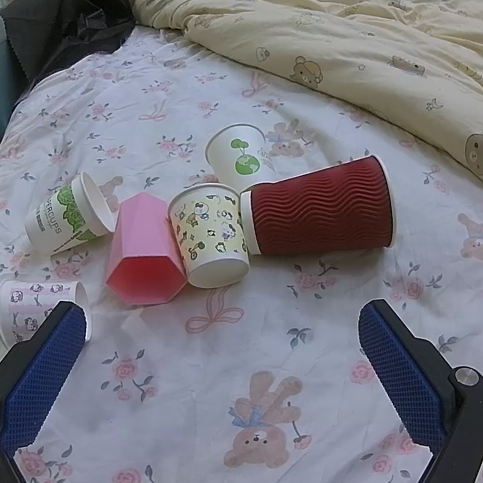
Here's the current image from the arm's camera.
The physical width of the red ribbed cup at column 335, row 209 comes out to seven centimetres.
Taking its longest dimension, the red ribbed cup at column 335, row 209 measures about thirteen centimetres.
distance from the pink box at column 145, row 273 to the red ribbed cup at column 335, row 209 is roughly sixteen centimetres
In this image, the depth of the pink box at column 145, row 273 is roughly twenty-eight centimetres.
